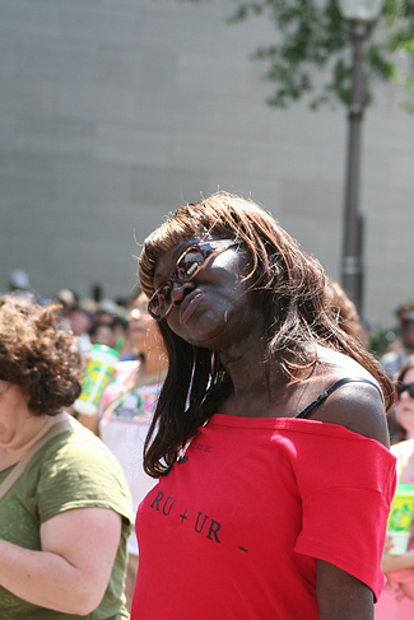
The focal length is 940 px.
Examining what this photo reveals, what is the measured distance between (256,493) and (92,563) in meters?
1.06

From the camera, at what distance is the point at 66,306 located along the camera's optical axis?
39.4 ft

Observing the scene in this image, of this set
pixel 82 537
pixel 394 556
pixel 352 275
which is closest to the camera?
pixel 82 537

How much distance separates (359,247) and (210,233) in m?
7.27

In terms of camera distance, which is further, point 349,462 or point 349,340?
point 349,340

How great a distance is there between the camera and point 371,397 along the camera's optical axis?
5.54 feet

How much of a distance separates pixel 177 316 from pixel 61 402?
44.4 inches

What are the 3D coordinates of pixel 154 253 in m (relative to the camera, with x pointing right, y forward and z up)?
(-0.11, 1.97, 0.12)

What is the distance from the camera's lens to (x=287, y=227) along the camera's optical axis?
1921 cm

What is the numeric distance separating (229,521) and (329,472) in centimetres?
21

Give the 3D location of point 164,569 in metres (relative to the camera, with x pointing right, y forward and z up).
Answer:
(-0.08, 1.83, -0.51)

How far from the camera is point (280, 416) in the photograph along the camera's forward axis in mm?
1749

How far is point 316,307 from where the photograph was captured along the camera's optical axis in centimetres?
194

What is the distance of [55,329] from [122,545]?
0.72m

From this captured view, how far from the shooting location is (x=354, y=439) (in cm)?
163

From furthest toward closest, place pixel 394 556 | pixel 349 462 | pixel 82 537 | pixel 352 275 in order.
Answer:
pixel 352 275 → pixel 394 556 → pixel 82 537 → pixel 349 462

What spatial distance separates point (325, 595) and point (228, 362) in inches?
20.8

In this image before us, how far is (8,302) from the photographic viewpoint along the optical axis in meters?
3.05

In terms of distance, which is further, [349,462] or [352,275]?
[352,275]

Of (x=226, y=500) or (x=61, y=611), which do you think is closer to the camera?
(x=226, y=500)

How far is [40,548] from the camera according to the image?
2.65 metres

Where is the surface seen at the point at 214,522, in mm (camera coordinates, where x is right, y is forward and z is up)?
(14, 1713, -391)

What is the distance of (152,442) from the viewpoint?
82.4 inches
